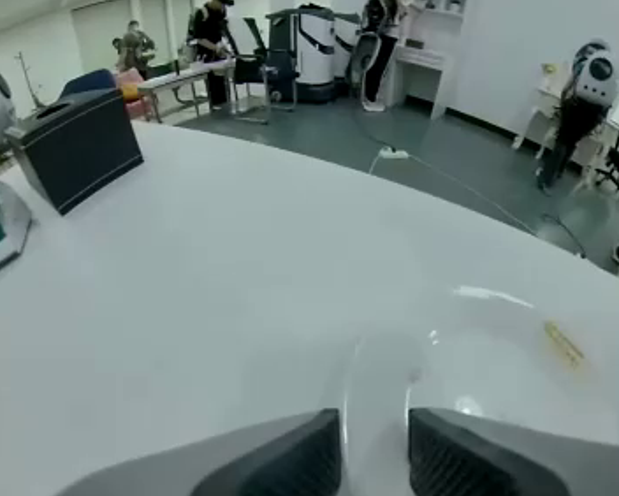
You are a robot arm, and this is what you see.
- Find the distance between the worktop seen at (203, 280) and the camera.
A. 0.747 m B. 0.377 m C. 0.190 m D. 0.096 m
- C.
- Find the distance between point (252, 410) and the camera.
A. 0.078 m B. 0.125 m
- B.
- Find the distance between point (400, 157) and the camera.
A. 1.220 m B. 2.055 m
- B.
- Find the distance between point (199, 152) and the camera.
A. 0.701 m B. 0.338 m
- B.
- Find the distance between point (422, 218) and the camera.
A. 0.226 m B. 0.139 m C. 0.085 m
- A.
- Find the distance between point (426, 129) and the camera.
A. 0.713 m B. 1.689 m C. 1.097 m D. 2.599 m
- D.
